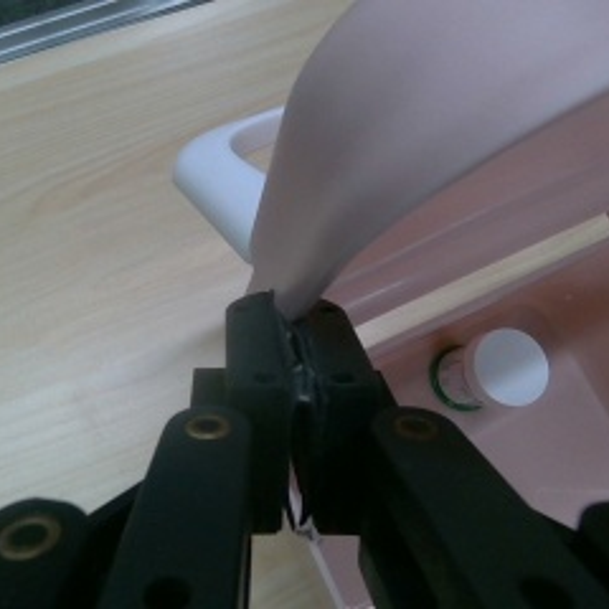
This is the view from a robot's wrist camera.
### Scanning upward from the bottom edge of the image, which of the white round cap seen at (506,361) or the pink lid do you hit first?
The white round cap

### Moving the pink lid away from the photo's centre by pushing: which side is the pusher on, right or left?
Left

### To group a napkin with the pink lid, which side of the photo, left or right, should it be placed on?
Right

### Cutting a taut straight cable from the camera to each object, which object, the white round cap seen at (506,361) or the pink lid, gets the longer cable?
The white round cap

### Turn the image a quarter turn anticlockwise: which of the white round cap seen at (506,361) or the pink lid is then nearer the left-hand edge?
The pink lid

